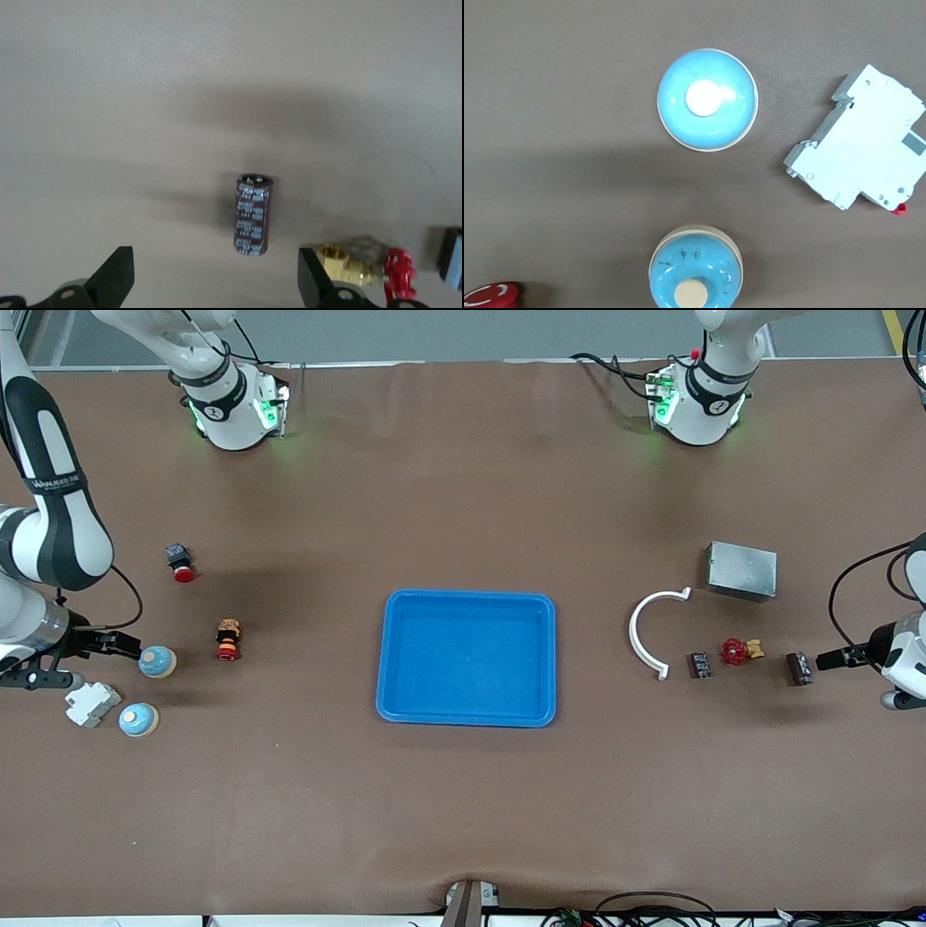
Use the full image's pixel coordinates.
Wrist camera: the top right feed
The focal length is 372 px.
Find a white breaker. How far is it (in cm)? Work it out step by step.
Location: (863, 138)
Edge pixels: (832, 204), (911, 91)
Size in the image = sqrt((911 - 832)^2 + (204 - 91)^2) = 138 px
Actual size ≈ 7.7 cm
Distance from the camera = focal length * actual size / size in the image = 372 * 7.7 / 138 = 20.8 cm
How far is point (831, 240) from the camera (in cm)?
25.6
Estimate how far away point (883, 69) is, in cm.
23.7
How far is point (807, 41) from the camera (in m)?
0.235
